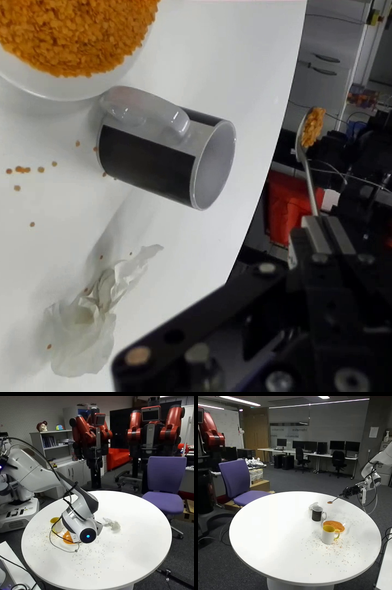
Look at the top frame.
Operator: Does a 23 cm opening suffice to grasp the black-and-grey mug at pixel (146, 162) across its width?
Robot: Yes.
